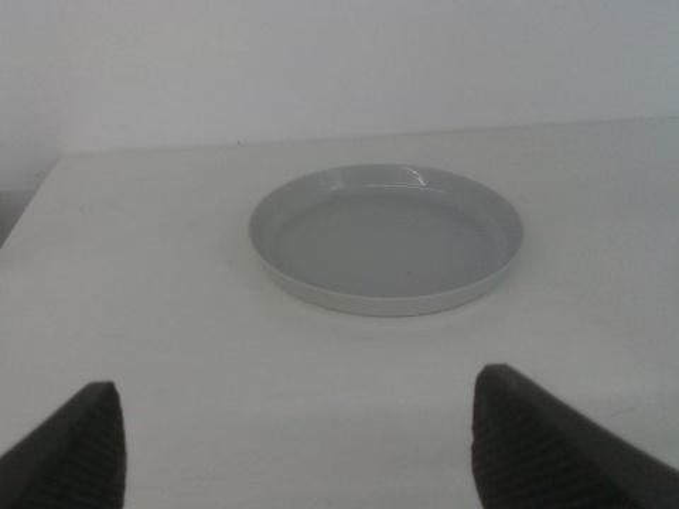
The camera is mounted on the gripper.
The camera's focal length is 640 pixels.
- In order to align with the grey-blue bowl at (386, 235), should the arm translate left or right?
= right
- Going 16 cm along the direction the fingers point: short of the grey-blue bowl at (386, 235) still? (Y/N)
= Y
